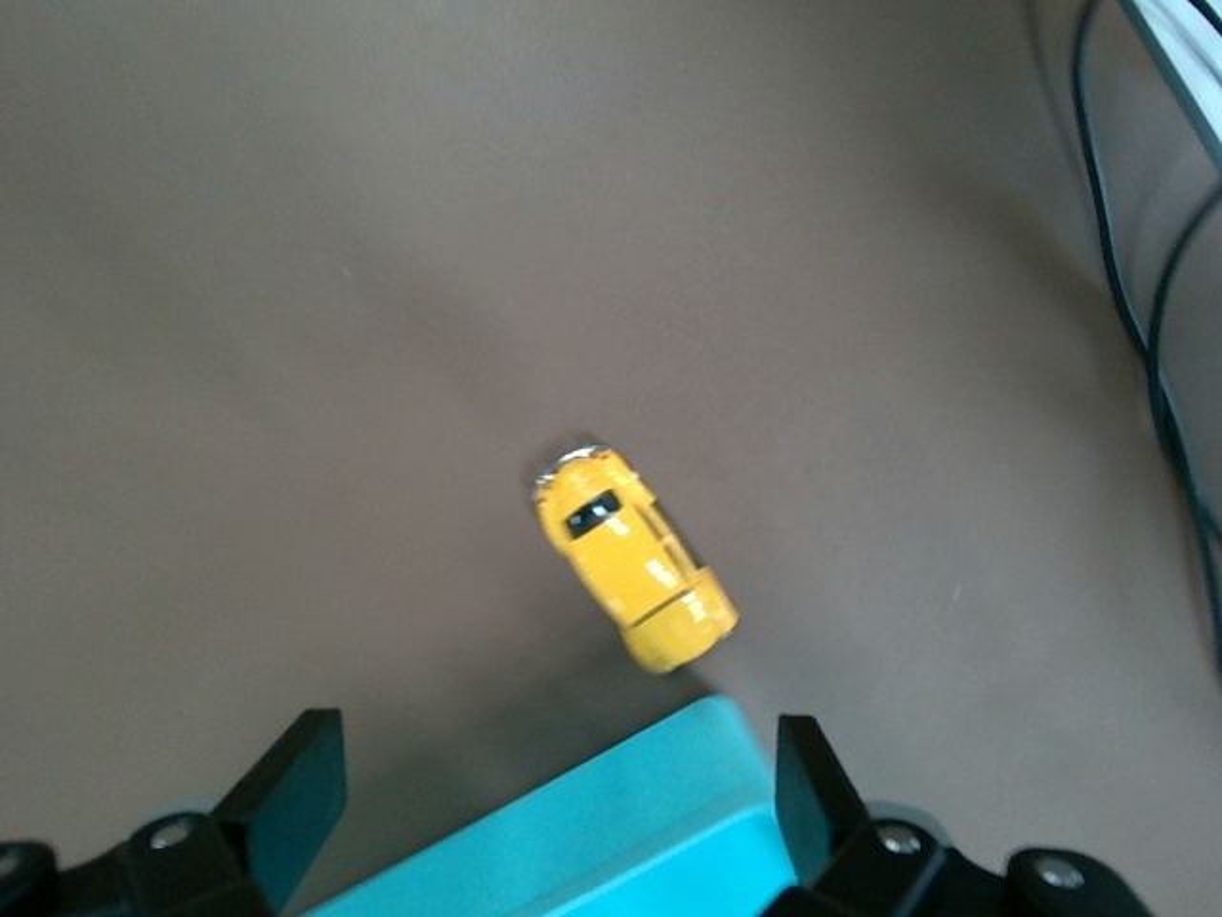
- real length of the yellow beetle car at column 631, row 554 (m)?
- 0.105 m
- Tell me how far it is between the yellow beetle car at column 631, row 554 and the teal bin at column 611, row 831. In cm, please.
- 10.7 cm
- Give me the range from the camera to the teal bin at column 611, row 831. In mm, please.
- 281 mm
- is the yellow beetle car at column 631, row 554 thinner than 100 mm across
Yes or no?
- yes
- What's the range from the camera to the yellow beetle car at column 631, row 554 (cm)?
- 30.8 cm
